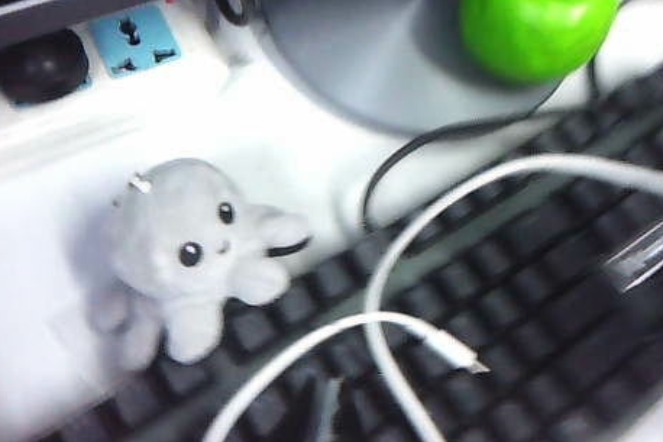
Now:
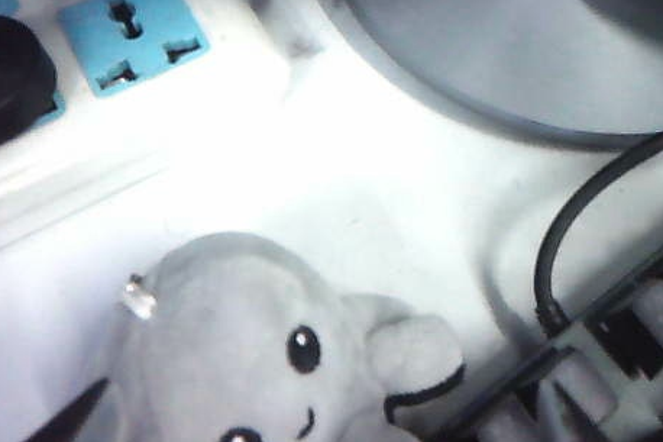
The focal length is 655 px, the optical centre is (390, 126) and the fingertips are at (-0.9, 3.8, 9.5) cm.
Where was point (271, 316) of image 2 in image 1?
[211, 194]
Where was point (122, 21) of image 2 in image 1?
[127, 33]
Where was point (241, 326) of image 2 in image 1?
[195, 196]
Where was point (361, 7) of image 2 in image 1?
[278, 38]
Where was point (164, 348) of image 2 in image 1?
[156, 204]
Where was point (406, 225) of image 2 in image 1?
[291, 173]
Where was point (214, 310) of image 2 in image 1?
[182, 189]
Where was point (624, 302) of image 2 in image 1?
[410, 218]
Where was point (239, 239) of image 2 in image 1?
[196, 160]
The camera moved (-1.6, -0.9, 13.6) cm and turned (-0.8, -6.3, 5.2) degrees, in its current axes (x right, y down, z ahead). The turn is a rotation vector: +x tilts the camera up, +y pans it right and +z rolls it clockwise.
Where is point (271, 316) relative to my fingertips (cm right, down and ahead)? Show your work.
Match in image 1: (211, 194)
Lens distortion: small
Corrected for the turn = (211, 194) rotated by (0.8, 6.3, -5.2) degrees = (293, 196)
Parallax in y = 196 - 316 = -120 px
Pixels from centre = 196 - 126 = 70 px
Depth = (focal length × move down - pixels from centre × move ahead) / parallax = (655 × (-0.9) - 70 × 13.6) / (-120) = (-589.5 - 952) / (-120) = -1541.5 / (-120) = 12.8 cm
Right of the camera = (x - centre x) × depth / focal length = (271 - 390) × 12.8 / 655 = -2.3 cm
Down from the camera = (y - centre y) × depth / focal length = (316 - 126) × 12.8 / 655 = 3.7 cm
Offset = (right, down, depth) - fingertips = (-2.3, 3.7, 12.8) - (-0.9, 3.8, 9.5) = (-1.4, -0.1, 3.3) cm
Between the fingers? no
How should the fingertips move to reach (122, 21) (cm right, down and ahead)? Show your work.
Match in image 1: (127, 33)
Lens distortion: small
Corrected for the turn = (127, 33) rotated by (0.8, 6.3, -5.2) degrees = (200, 47)
Parallax in x = 200 - 122 = 78 px
Pixels from centre = 200 - 390 = -190 px
Depth = (focal length × move right - pixels from centre × move ahead) / parallax = (655 × (-1.6) - (-190) × 13.6) / 78 = (-1048 - (-2584)) / 78 = 1536 / 78 = 19.7 cm
Right of the camera = (x - centre x) × depth / focal length = (122 - 390) × 19.7 / 655 = -8.1 cm
Down from the camera = (y - centre y) × depth / focal length = (21 - 126) × 19.7 / 655 = -3.2 cm
Offset = (right, down, depth) - fingertips = (-8.1, -3.2, 19.7) - (-0.9, 3.8, 9.5) = (-7.2, -7.0, 10.2) cm
Between the fingers? no
